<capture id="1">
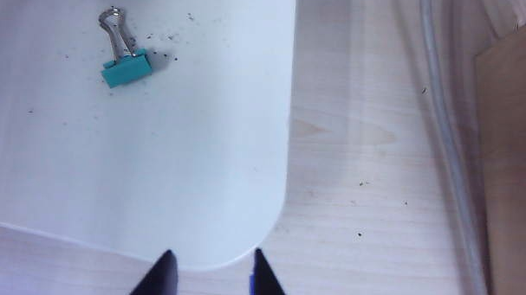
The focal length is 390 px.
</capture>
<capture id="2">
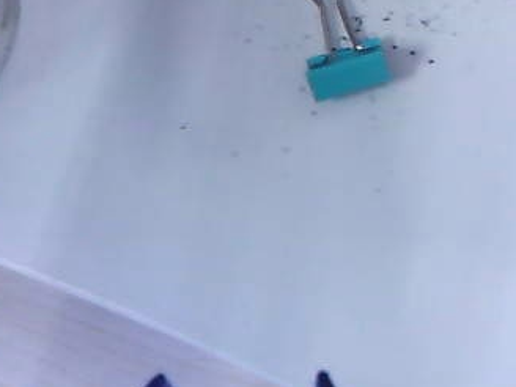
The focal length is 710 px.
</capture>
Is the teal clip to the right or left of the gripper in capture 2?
Right
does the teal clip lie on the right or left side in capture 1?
Left
